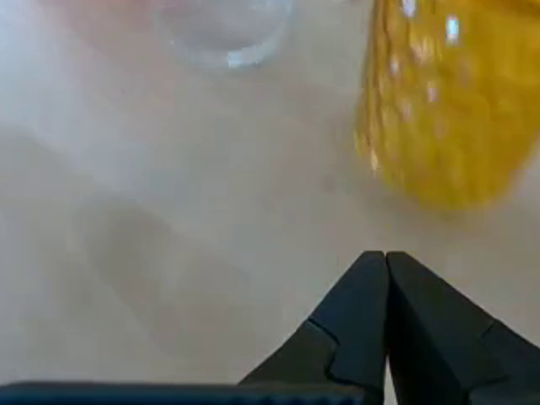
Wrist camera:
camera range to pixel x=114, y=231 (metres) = 0.20
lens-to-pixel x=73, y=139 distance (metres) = 0.21
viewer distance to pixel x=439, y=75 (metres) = 0.14
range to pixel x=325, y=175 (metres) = 0.21
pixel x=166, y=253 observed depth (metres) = 0.20
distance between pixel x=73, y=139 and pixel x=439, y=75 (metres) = 0.13
